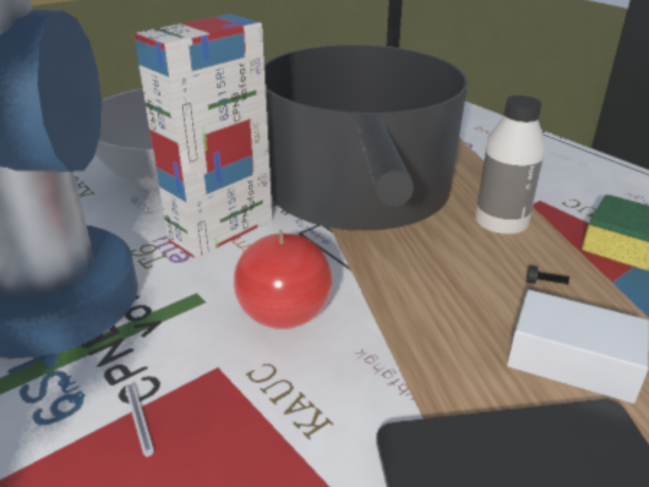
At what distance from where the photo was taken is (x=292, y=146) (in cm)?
55.0

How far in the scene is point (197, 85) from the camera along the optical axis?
18.42 inches

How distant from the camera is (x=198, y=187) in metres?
0.507

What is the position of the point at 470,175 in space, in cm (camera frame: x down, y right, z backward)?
(-7.4, 15.9, -66.7)

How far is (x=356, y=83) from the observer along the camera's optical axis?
0.693 m

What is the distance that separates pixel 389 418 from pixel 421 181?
0.242 m

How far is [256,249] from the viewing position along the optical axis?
1.433 ft

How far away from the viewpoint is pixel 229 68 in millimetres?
483

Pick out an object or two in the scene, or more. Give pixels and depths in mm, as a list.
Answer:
- box (208, 129): 492 mm
- phone (519, 471): 345 mm

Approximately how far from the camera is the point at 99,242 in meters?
0.495

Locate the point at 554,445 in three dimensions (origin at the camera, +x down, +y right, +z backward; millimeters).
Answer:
(119, 136, -360)

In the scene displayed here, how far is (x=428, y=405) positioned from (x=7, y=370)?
0.926 feet

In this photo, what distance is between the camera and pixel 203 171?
50.4 centimetres
